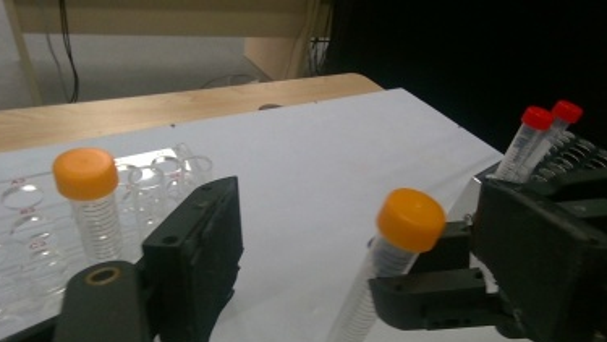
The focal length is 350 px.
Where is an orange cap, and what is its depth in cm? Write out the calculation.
Location: (84, 171)
Endpoints: (79, 149), (91, 198)
Apparent size = √((91 − 79)² + (198 − 149)²) = 50 px
Physical size ≈ 2.0 cm
Distance = focal length × physical size / apparent size = 350 × 2.0 / 50 = 14.0 cm
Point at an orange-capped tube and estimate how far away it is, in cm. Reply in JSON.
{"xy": [411, 218], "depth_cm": 11.0}
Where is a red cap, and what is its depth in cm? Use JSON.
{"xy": [565, 109], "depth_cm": 29.8}
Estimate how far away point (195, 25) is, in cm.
142.7
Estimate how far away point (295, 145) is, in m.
0.401
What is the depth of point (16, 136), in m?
0.333
